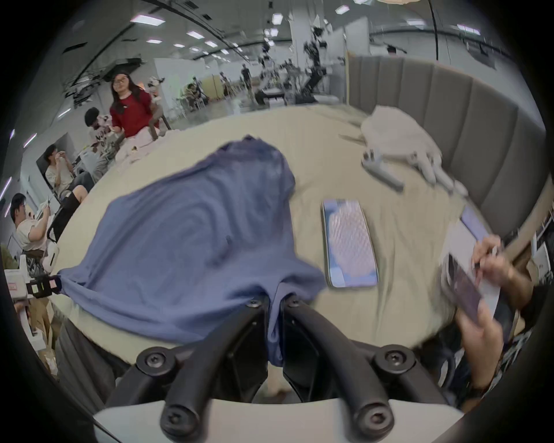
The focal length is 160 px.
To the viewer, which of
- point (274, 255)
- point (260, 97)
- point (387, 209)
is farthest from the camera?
point (260, 97)

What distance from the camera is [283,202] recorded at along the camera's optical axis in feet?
0.96

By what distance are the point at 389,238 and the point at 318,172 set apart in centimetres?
21.0

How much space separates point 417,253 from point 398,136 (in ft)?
1.19

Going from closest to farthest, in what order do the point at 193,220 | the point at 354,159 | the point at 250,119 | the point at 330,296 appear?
the point at 330,296
the point at 193,220
the point at 354,159
the point at 250,119

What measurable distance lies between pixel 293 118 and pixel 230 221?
610 millimetres

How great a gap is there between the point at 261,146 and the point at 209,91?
286.33 inches

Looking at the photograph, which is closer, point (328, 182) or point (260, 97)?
point (328, 182)

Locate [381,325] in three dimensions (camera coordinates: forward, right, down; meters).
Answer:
(0.148, 0.128, 0.127)

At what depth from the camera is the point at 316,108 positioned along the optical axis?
0.78 m

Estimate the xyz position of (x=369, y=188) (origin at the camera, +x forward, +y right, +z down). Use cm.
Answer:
(30.4, 19.3, -6.9)

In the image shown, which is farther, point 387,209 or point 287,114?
point 287,114

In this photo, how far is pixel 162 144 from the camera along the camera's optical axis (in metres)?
0.76

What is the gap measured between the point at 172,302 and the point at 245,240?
0.490 feet

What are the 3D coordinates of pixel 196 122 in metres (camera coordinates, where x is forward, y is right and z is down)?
(3.473, -2.123, -2.620)

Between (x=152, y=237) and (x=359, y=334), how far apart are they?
0.39m

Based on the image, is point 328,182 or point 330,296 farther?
point 328,182

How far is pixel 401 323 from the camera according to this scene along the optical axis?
0.14 meters

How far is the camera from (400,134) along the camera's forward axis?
34.9 centimetres

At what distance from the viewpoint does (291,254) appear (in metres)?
0.23

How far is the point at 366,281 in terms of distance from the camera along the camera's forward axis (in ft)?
0.61

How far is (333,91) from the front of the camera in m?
2.93

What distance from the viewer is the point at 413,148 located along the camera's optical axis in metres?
0.33
